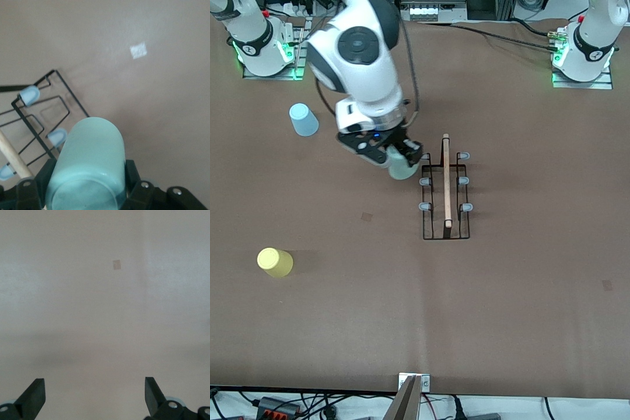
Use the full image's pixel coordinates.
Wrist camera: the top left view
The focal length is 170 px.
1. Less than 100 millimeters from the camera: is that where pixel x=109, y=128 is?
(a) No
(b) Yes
a
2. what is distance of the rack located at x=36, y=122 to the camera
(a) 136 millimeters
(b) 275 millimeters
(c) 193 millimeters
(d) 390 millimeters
d
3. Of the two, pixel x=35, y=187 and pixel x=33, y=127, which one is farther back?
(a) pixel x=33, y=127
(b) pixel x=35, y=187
a
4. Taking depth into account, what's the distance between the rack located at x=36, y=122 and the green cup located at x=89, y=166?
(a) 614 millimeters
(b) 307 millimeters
b
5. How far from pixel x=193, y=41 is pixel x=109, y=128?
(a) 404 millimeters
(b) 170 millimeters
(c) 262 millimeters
c
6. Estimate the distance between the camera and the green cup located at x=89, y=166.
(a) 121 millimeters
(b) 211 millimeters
a
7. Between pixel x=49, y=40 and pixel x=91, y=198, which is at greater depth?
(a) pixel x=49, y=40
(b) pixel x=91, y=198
a
